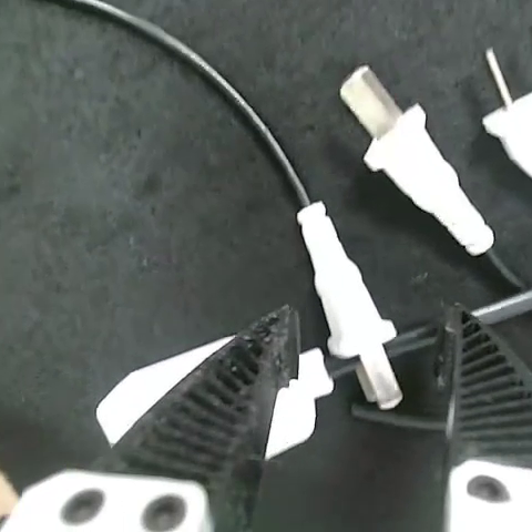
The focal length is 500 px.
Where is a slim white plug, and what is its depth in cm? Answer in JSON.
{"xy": [359, 331], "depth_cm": 12.2}
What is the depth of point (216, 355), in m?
0.110
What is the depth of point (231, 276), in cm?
13.8
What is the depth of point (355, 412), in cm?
14.5
